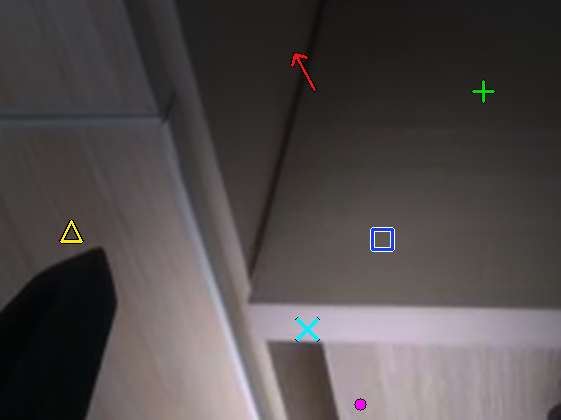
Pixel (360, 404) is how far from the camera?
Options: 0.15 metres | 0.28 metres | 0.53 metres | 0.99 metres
0.53 metres
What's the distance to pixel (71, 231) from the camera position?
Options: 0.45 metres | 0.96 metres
0.45 metres
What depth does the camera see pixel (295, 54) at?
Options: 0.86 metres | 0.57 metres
0.57 metres
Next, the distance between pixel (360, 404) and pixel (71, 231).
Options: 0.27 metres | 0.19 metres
0.19 metres
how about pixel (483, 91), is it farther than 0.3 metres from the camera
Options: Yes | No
Yes
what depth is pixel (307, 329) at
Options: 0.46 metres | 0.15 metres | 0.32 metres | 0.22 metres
0.46 metres
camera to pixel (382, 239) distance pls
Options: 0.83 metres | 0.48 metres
0.48 metres
